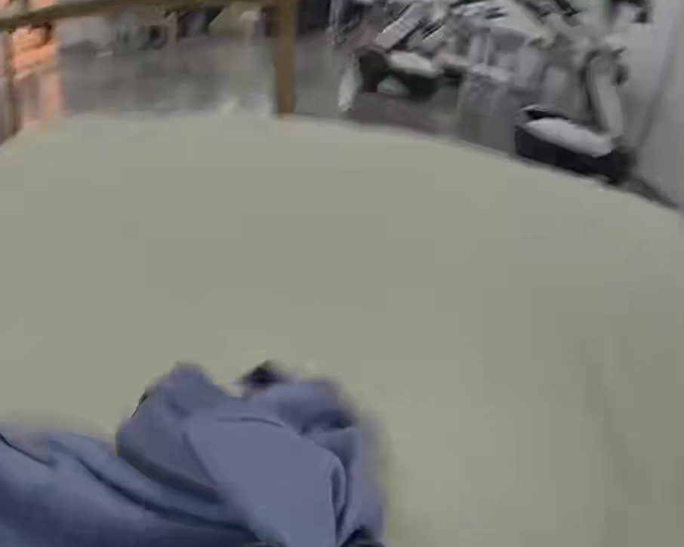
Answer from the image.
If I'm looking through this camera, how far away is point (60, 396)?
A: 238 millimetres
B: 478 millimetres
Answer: A: 238 millimetres
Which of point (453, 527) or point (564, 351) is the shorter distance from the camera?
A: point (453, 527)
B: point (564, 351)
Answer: A: point (453, 527)
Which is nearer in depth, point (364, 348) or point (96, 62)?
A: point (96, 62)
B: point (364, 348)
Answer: B: point (364, 348)
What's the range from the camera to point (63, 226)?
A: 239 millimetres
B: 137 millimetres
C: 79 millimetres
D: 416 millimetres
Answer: D: 416 millimetres
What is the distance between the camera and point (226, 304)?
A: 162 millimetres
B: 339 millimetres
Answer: B: 339 millimetres
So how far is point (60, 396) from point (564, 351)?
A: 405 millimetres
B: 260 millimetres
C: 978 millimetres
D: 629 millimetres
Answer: A: 405 millimetres
